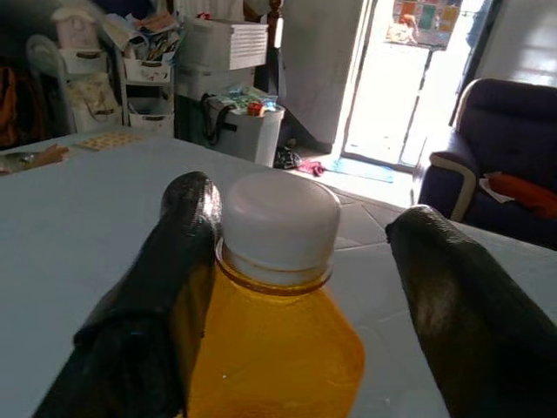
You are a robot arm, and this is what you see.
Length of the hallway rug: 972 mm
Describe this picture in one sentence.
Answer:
A gripper's two dark fingers are on either side of an amber bottle with a white lid, in a room with a bright doorway and a dark armchair behind.
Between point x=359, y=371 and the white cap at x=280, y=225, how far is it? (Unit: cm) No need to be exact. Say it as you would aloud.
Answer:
Six centimetres.
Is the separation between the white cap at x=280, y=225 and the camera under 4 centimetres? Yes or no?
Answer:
No.
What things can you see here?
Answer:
A bottle, two dark gripper fingers, a pale table, a dark armchair, white storage bins and a bright doorway.
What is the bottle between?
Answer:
The two dark gripper fingers
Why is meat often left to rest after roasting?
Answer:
So it keeps more of its juices
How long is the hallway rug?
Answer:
972 mm
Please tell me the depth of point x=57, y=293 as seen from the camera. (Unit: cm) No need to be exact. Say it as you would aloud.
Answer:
Thirty-one centimetres.
